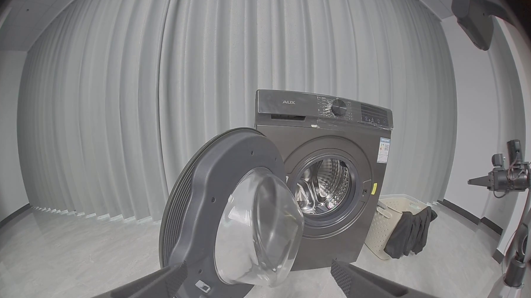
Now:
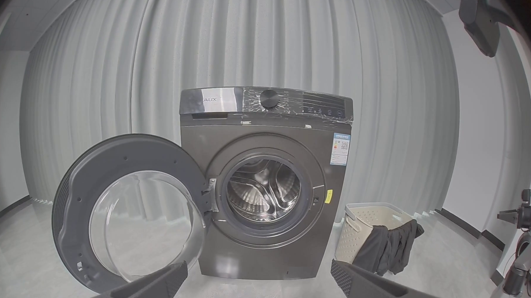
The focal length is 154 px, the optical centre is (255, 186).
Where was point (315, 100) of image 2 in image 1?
[368, 110]
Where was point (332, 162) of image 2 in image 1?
[378, 161]
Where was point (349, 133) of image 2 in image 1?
[389, 137]
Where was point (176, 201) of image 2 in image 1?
hidden
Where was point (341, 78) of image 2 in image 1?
[360, 84]
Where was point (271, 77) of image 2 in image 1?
[304, 81]
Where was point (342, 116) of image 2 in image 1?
[386, 124]
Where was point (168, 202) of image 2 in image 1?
hidden
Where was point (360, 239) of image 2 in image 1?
[391, 225]
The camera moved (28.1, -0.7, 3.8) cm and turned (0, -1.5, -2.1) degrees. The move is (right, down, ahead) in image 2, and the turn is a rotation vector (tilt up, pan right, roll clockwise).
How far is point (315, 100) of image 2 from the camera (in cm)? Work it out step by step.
In image 1: (368, 110)
Lens distortion: too large to triangulate
Depth by eye ~ 43.6 cm
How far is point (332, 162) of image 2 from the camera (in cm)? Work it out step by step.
In image 1: (378, 161)
Lens distortion: too large to triangulate
Depth by eye ~ 50.3 cm
